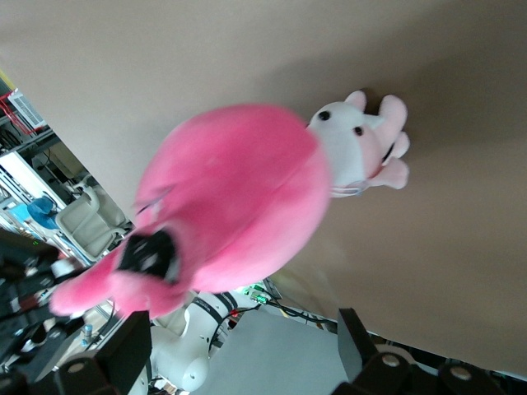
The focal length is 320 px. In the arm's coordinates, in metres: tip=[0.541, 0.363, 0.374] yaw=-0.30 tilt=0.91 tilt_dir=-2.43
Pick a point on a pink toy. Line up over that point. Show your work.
Pink toy: pixel (365, 146)
Where the gripper would land: (432, 50)
Offset right in the image ≈ -0.018 m
Offset up in the image ≈ -0.065 m
Image right, in the arm's axes = (cos(yaw), sin(yaw)) = (cos(-0.30), sin(-0.30)) = (0.955, -0.296)
Image up, in the arm's axes = (-sin(yaw), cos(yaw)) = (0.296, 0.955)
Move = offset right · image right + offset up · image up = -0.018 · (0.955, -0.296) + (-0.065) · (0.296, 0.955) = (-0.036, -0.057) m
Goal = tip + move = (0.541, 0.363) + (-0.036, -0.057) = (0.505, 0.306) m
Distance to move = √((-0.036)² + (-0.057)²) = 0.067 m
Lined up to begin with (within 0.02 m)? 0.067 ≥ 0.02, so no
